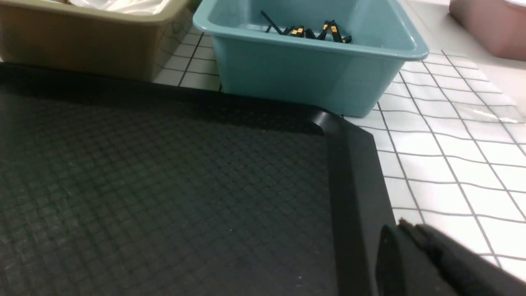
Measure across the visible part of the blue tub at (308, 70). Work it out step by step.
Actual span ≈ 20.4 cm
Edges: (216, 58), (424, 58)
Span in the image = 424 - 216 = 208 px
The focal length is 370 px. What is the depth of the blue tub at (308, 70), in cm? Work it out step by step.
Depth = focal length · actual span / span in the image = 370 · 20.4 / 208 = 36.3 cm
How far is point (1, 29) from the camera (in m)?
0.369
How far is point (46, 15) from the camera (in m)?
0.352
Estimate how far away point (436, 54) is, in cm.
60.4
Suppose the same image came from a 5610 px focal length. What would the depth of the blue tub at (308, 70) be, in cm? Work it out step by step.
Depth = focal length · actual span / span in the image = 5610 · 20.4 / 208 = 550.2 cm
